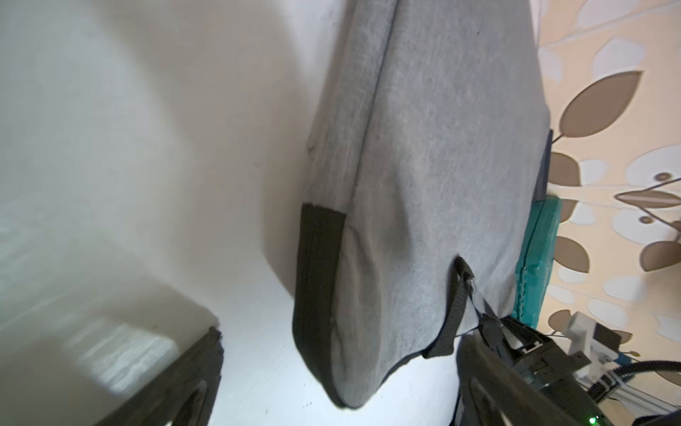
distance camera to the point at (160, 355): 84 millimeters
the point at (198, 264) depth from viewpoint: 88 millimeters
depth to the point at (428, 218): 135 millimeters
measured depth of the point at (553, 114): 448 millimeters
